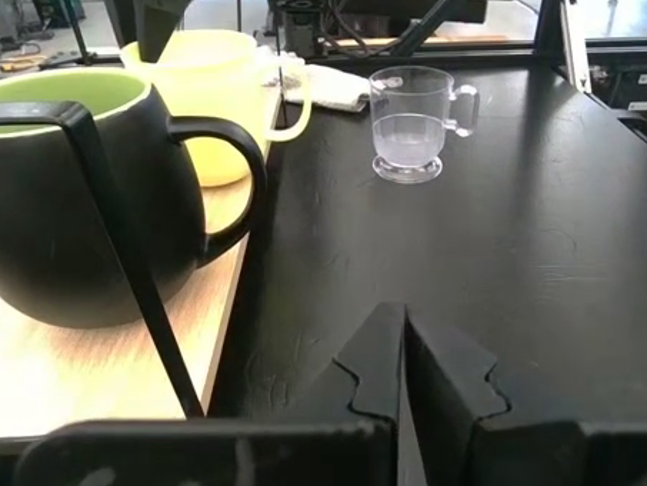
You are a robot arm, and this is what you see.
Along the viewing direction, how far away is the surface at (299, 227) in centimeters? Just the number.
39.0
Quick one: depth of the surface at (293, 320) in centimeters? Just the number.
31.1
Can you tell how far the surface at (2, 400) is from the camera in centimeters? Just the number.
23.2
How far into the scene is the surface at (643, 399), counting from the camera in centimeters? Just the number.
24.8
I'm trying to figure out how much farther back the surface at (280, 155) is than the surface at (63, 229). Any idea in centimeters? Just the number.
29.5
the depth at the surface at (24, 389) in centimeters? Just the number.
23.6
